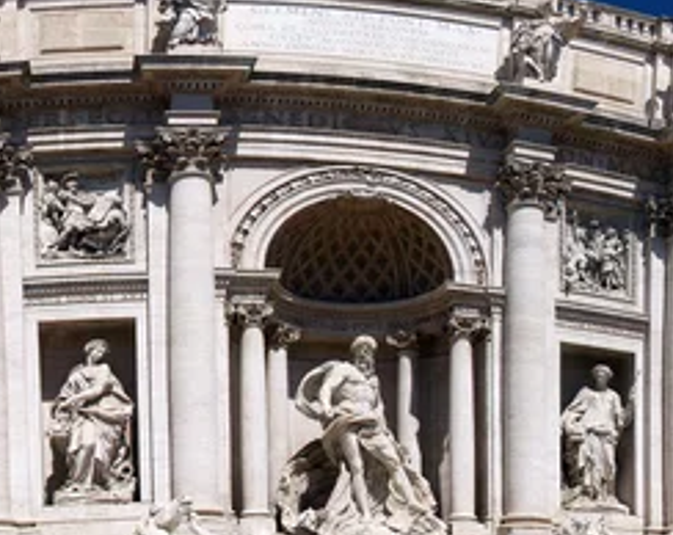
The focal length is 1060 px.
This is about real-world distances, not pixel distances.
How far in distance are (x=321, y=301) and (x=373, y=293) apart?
1.13 meters

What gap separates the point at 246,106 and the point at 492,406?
7125 mm

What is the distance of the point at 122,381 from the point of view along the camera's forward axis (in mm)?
18971

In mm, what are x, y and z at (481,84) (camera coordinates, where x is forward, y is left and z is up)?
(20759, -2679, 3367)

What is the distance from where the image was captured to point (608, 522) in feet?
66.0

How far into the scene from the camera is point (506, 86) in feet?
65.8

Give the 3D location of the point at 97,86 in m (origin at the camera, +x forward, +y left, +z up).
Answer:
(18.94, 4.18, 3.11)

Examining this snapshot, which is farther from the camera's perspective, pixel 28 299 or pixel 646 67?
pixel 646 67

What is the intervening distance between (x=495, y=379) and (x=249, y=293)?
490 centimetres

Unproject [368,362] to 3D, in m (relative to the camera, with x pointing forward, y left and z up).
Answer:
(18.98, -0.56, -1.71)

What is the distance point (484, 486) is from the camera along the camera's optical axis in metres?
19.8

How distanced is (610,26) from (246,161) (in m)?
8.17

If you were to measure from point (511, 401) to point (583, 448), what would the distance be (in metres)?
1.96

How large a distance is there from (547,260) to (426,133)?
328cm

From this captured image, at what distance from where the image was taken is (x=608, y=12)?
22532 millimetres

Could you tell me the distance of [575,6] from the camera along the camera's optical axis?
2229 cm

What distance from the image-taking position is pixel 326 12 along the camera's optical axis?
20.5m

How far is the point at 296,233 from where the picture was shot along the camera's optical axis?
20.5 meters

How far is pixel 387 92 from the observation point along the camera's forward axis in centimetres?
1988

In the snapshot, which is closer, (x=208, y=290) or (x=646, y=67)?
(x=208, y=290)
